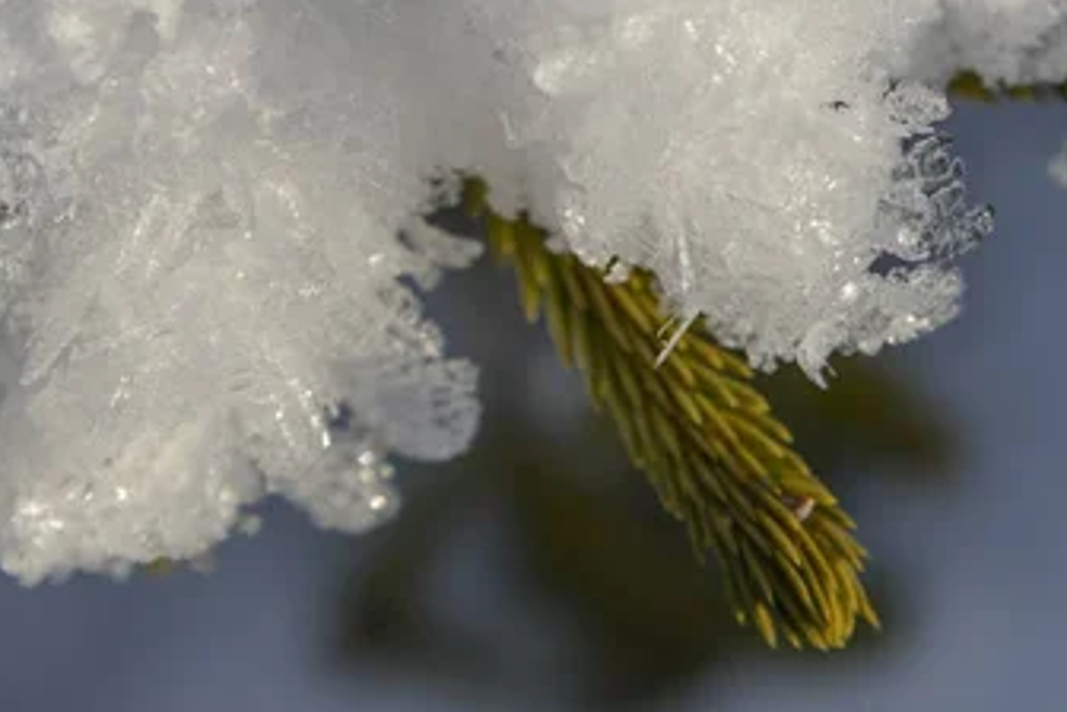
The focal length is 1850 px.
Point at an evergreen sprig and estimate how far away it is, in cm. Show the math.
Position in the image: (700, 440)
Edge pixels: (477, 182), (852, 634)
Size in pixels = sqrt((852 - 477)**2 + (634 - 182)**2) = 587 px
Real size ~ 6.3 cm
Depth = focal length * real size / size in pixels = 1850 * 6.3 / 587 = 19.9 cm
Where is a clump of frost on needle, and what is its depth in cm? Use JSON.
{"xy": [474, 23], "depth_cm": 18.3}
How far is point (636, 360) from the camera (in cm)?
20.2
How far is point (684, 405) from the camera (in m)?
0.198
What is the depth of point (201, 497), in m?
0.208
